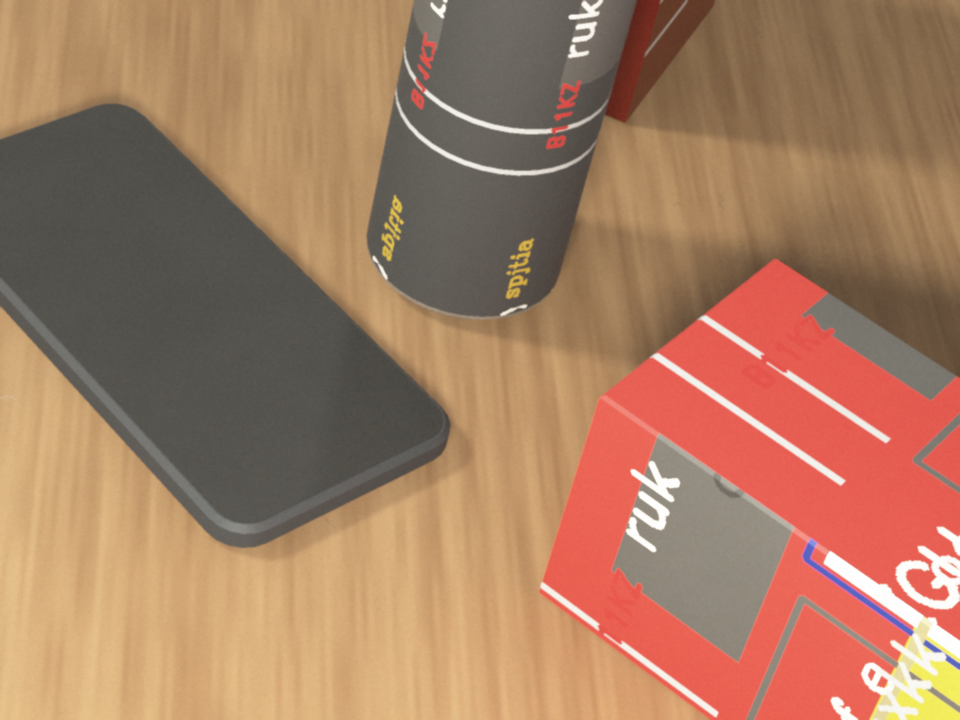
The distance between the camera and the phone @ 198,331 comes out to 60.0 centimeters.
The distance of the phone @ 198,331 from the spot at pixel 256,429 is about 3.5 centimeters.
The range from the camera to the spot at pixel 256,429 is 58.0 centimeters.
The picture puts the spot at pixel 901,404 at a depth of 53.9 centimeters.
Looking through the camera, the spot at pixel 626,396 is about 52.5 centimeters away.
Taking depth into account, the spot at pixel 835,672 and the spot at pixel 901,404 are 6.4 centimeters apart.
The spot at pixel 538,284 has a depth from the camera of 63.0 centimeters.
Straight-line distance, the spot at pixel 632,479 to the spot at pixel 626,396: 1.9 centimeters.
